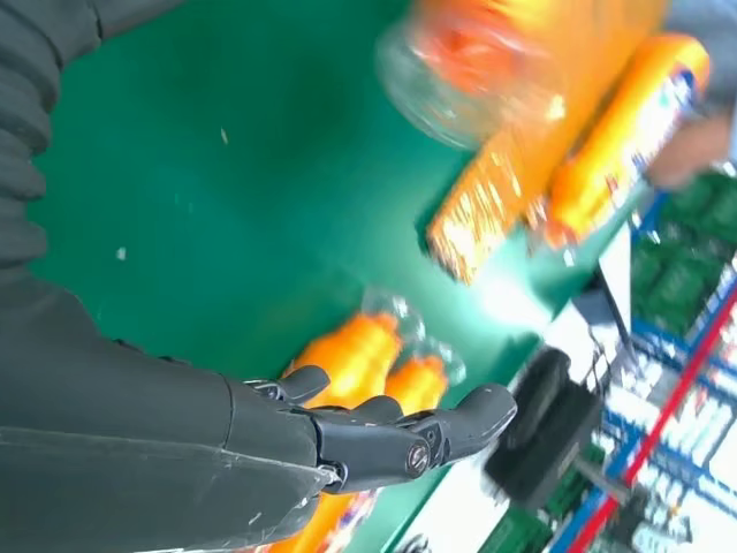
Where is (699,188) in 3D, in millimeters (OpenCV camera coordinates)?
(1709, -455, 2490)

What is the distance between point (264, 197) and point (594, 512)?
2.173 m

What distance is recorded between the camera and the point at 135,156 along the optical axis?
261 mm

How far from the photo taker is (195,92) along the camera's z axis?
0.879 feet

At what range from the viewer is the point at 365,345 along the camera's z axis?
0.393m

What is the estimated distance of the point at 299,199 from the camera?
13.55 inches

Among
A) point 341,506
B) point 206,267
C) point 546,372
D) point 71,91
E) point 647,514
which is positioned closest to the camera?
point 71,91

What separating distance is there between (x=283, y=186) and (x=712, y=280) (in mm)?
2540

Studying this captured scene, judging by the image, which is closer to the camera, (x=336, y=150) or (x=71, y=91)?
(x=71, y=91)

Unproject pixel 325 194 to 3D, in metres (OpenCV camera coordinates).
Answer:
(-0.030, -0.059, 0.357)

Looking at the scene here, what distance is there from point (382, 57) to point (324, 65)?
49mm

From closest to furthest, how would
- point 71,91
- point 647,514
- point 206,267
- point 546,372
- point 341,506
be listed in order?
1. point 71,91
2. point 206,267
3. point 341,506
4. point 546,372
5. point 647,514

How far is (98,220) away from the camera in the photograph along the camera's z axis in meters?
0.261

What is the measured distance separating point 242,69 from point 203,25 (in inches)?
1.18

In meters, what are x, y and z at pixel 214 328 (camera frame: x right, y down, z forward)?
(-0.104, 0.036, 0.340)

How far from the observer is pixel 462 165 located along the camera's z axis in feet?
1.483

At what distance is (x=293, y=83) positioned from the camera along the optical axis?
305mm

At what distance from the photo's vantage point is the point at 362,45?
32.6 centimetres

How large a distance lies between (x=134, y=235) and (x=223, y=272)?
2.53 inches

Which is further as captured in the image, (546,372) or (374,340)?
(546,372)

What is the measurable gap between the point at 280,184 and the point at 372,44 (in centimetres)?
11.2

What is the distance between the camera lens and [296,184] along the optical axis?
33.7cm
